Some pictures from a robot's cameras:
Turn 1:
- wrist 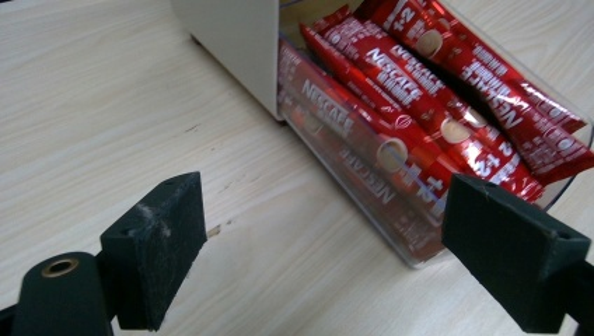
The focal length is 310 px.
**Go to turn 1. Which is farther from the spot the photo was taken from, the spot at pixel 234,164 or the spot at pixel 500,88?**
spot at pixel 234,164

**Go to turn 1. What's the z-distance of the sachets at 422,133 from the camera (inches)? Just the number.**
6.0

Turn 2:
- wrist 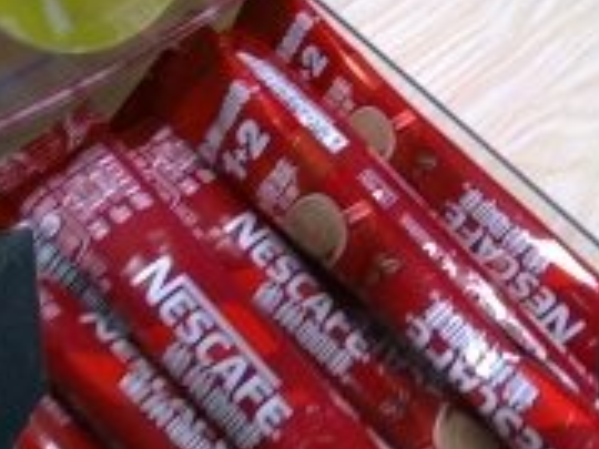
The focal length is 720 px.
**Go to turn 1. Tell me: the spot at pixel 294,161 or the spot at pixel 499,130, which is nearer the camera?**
spot at pixel 499,130

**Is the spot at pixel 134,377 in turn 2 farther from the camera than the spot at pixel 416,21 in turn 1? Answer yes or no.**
no

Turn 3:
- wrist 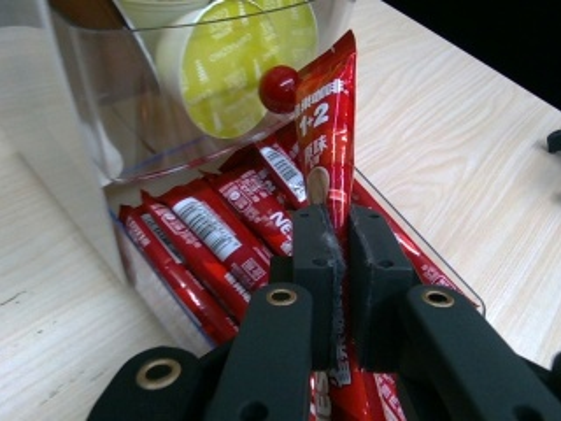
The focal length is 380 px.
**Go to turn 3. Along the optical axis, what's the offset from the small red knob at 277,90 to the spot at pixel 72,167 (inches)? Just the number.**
1.4

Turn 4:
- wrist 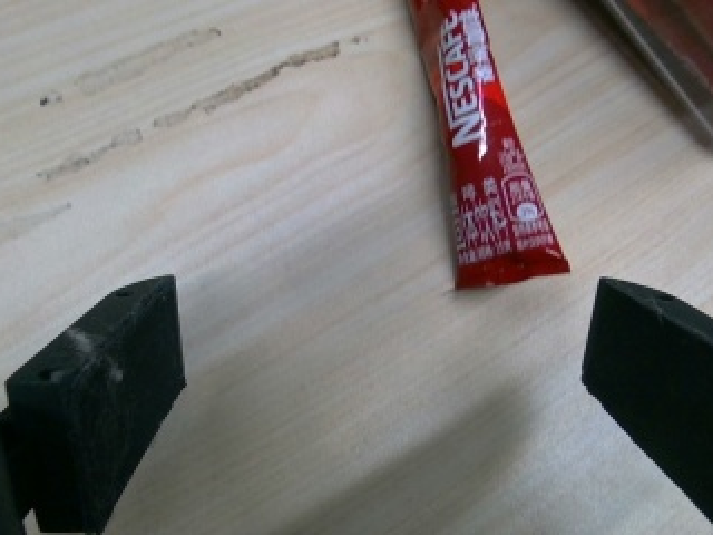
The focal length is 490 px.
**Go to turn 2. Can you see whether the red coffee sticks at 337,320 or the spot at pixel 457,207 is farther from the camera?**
spot at pixel 457,207

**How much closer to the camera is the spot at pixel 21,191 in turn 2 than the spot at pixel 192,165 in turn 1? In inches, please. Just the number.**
2.5

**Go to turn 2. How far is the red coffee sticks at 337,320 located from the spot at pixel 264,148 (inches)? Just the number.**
1.5

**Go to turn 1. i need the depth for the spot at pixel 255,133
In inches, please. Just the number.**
9.0

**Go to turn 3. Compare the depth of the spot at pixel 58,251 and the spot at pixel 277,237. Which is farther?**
spot at pixel 58,251

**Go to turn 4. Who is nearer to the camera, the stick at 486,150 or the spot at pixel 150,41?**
stick at 486,150

